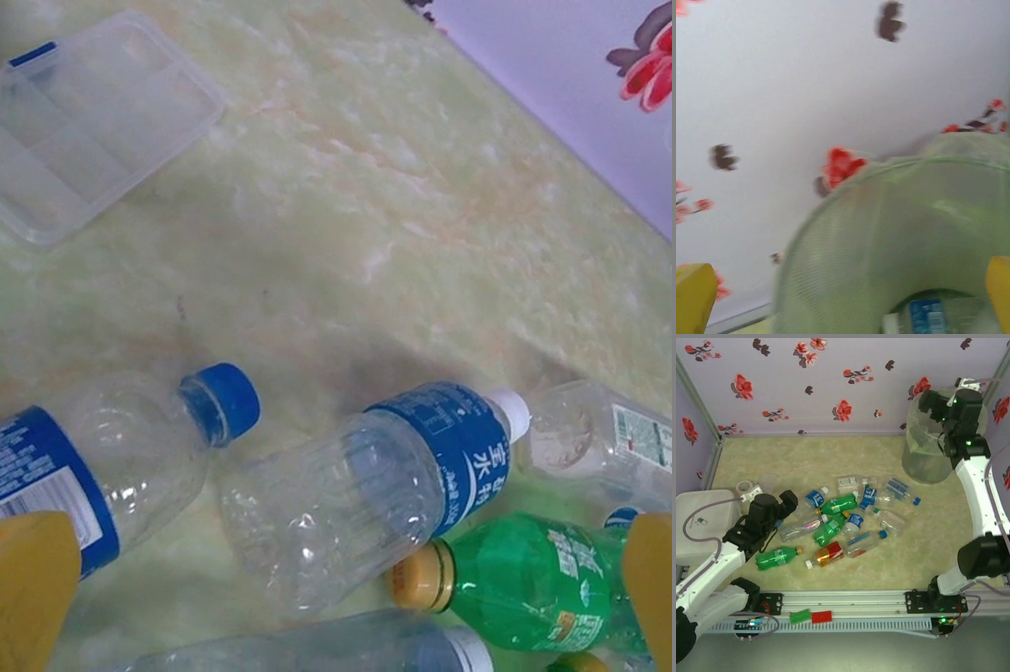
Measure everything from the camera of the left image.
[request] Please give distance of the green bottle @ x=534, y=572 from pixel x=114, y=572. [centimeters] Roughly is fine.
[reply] 18 centimeters
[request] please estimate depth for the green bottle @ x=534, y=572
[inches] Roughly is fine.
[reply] 10 inches
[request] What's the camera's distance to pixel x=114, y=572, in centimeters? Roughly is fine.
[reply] 21 centimeters
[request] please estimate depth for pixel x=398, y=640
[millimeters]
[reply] 219 millimeters
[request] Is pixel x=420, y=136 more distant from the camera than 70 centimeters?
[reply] No
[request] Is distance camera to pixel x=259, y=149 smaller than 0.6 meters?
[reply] Yes
